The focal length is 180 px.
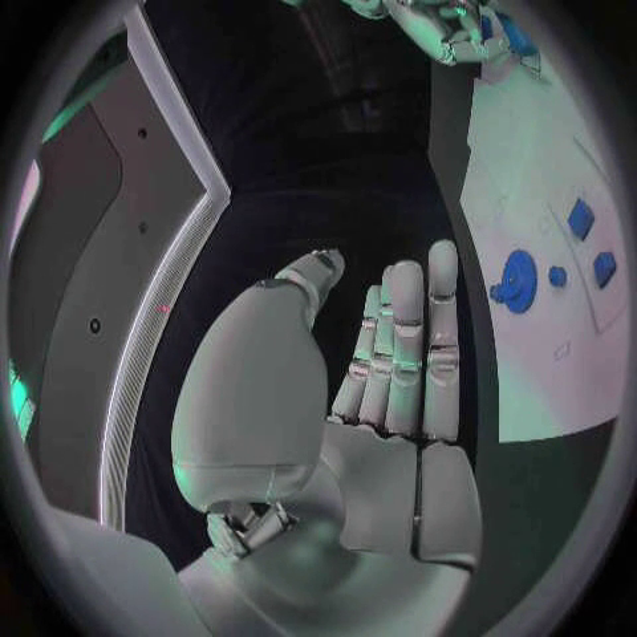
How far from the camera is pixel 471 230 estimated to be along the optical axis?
0.867 ft

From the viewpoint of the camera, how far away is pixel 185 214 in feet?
4.03
